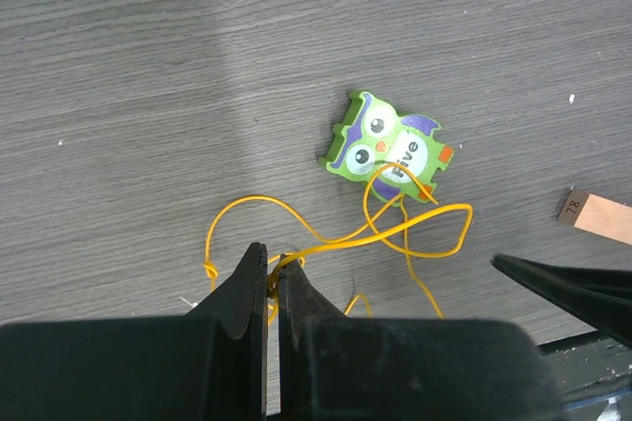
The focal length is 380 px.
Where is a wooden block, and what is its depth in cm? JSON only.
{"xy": [609, 220], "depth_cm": 26.1}
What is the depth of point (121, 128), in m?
0.209
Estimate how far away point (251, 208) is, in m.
0.234
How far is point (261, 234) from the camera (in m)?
0.240
